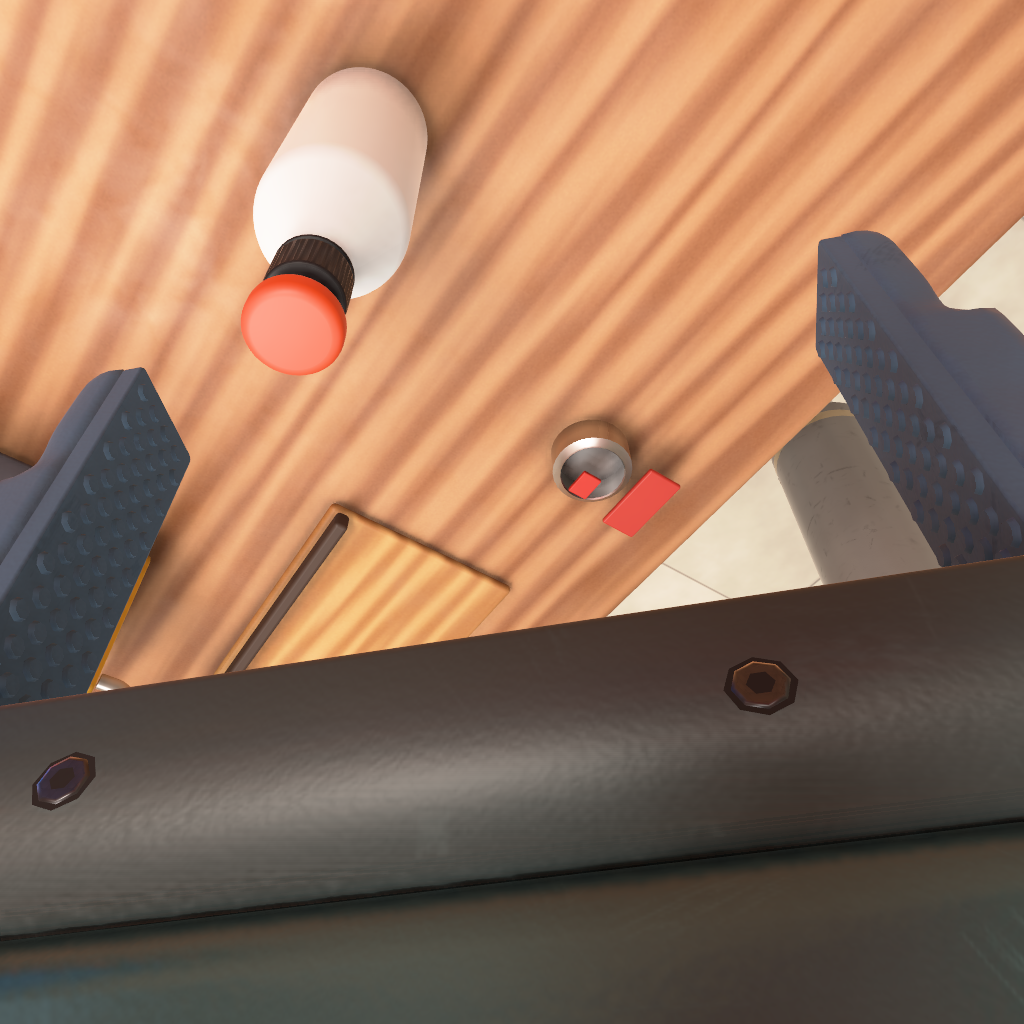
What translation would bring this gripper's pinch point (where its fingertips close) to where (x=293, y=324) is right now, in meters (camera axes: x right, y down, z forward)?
(-0.066, -0.035, 0.139)

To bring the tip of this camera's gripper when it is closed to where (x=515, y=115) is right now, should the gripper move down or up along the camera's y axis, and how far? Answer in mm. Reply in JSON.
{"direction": "up", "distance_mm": 180}

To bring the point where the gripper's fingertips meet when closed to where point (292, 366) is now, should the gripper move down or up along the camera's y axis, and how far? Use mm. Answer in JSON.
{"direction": "up", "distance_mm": 23}

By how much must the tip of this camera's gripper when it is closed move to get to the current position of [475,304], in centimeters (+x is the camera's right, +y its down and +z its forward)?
(-1.6, -9.7, 37.9)

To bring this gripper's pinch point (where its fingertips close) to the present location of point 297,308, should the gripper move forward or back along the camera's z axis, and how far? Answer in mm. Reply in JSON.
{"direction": "forward", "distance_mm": 136}

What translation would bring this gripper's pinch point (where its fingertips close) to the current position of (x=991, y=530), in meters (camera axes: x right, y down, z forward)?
(0.054, 0.028, -0.059)

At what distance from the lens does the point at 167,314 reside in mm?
530

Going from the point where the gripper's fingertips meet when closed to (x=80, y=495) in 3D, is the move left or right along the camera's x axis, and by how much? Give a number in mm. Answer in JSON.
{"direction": "left", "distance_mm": 56}

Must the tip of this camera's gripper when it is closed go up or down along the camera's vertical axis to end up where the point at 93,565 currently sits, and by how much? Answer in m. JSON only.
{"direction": "down", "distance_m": 0.034}

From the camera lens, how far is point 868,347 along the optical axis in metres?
0.12

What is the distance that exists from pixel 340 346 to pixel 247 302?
3.2cm

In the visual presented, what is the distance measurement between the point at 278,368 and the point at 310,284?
31 millimetres

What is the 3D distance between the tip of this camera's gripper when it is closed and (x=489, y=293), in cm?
38.8

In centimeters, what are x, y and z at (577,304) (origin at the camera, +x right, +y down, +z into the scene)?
(3.9, -12.3, 53.0)

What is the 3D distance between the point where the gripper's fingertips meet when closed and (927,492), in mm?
74

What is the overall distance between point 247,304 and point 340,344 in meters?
0.03

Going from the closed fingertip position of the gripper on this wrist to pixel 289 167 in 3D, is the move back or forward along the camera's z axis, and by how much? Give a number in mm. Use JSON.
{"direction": "forward", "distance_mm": 192}

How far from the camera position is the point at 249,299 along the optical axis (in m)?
0.29

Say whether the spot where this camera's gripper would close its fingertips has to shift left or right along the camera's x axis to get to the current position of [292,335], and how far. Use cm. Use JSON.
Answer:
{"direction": "left", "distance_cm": 6.7}

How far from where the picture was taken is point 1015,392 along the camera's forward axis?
3.89 inches
